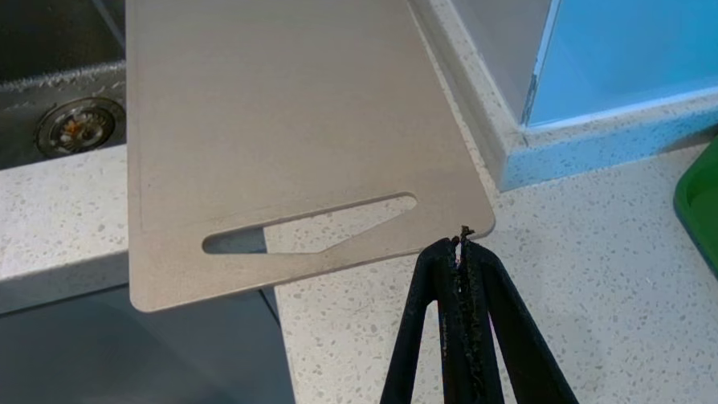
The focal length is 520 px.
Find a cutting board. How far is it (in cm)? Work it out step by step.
Location: (293, 126)
Opposite edges: (127, 148), (463, 142)
Size in the image = √((463 - 127)² + (148 - 142)²) = 336 px
True size ≈ 25.4 cm
Distance from the camera = focal length · true size / size in the image = 520 · 25.4 / 336 = 39.3 cm
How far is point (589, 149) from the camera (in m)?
0.362
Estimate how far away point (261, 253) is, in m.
0.356
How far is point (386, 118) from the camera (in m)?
0.402
